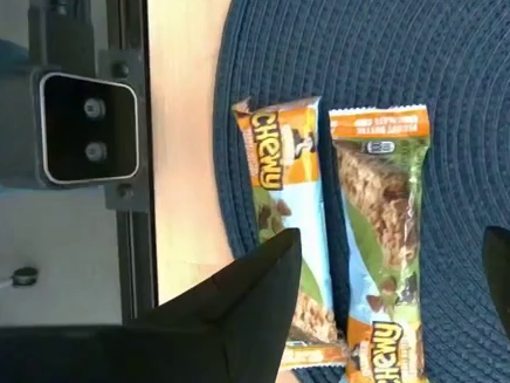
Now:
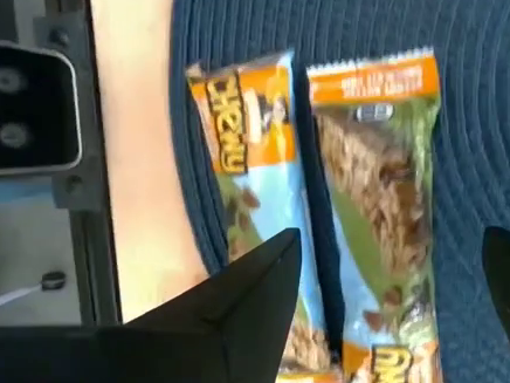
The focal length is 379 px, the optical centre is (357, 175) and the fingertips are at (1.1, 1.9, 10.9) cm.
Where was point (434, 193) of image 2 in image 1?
[422, 209]
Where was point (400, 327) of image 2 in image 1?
[394, 308]
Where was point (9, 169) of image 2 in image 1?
[89, 178]
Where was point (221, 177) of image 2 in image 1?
[258, 190]
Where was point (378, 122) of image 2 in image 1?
[383, 154]
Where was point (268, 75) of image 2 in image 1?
[300, 114]
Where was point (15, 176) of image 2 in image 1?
[88, 184]
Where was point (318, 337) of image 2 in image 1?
[329, 317]
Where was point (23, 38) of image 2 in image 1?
[96, 70]
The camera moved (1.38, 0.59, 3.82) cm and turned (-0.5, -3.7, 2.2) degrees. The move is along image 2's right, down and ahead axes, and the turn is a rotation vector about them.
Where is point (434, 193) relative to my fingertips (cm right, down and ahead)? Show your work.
Same point in image 1: (422, 209)
Lens distortion: small
Corrected for the turn = (422, 209) rotated by (0.5, 3.7, -2.2) degrees = (449, 203)
Shift in x = 449 - 434 = 15 px
Pixels from centre = 449 - 357 = 92 px
Depth = (focal length * move right - pixels from centre * move ahead) / shift = (379 * 1.38 - 92 * 3.82) / 15 = (523.02 - 351.44) / 15 = 171.58 / 15 = 11.4 cm
Right of the camera = (x - centre x) * depth / focal length = (434 - 357) * 11.4 / 379 = 2.3 cm
Down from the camera = (y - centre y) * depth / focal length = (193 - 175) * 11.4 / 379 = 0.5 cm
Offset = (right, down, depth) - fingertips = (2.3, 0.5, 11.4) - (1.1, 1.9, 10.9) = (1.2, -1.4, 0.5) cm
Would closing now pinch that exact spot? maybe
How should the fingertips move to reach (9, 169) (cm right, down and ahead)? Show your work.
Same point in image 1: (89, 178)
Lens distortion: small
Corrected for the turn = (89, 178) rotated by (0.5, 3.7, -2.2) degrees = (124, 184)
Shift in x = 124 - 9 = 115 px
Pixels from centre = 124 - 357 = -233 px
Depth = (focal length * move right - pixels from centre * move ahead) / shift = (379 * 1.38 - (-233) * 3.82) / 115 = (523.02 - (-890.06)) / 115 = 1413.08 / 115 = 12.3 cm
Right of the camera = (x - centre x) * depth / focal length = (9 - 357) * 12.3 / 379 = -11.3 cm
Down from the camera = (y - centre y) * depth / focal length = (169 - 175) * 12.3 / 379 = -0.2 cm
Offset = (right, down, depth) - fingertips = (-11.3, -0.2, 12.3) - (1.1, 1.9, 10.9) = (-12.4, -2.1, 1.4) cm
Would closing now pinch that exact spot? no
